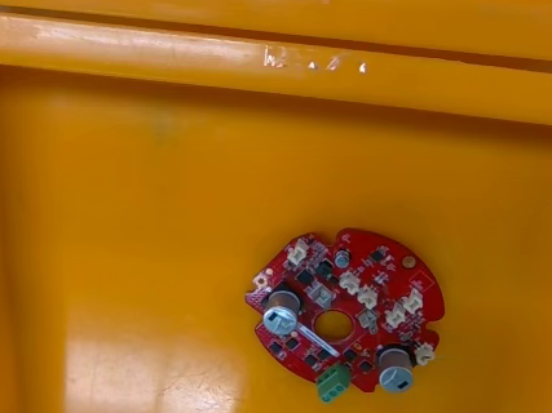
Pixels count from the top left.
depth from camera for the circuit board
Round it. Say it as you would aloud.
Answer:
ten inches
Estimate the circuit board's real width, not how big it looks in the image. Round it. Say it as you would aloud.
Answer:
three inches
